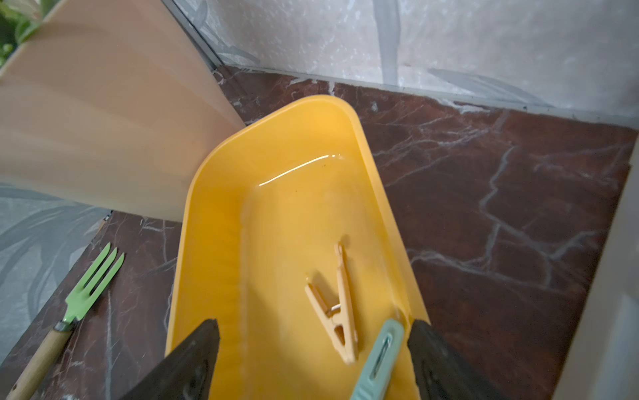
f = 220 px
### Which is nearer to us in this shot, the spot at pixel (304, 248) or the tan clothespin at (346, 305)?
That's the tan clothespin at (346, 305).

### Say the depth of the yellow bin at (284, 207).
Looks like 23.1 cm.

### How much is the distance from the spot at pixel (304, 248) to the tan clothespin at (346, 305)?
About 6.2 cm apart.

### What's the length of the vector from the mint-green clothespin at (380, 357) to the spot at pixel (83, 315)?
Just about 38.7 cm.

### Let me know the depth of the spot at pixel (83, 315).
About 29.9 cm.

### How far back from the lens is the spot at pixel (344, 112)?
Maybe 16.6 cm.

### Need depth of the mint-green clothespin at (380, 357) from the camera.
That's 14.1 cm.

